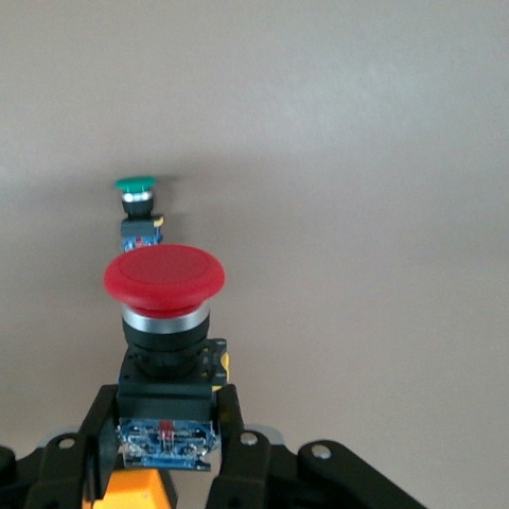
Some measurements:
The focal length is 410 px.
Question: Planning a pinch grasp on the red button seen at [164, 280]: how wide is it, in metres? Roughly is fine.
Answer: Roughly 0.04 m

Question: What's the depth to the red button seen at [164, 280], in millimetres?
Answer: Roughly 135 mm

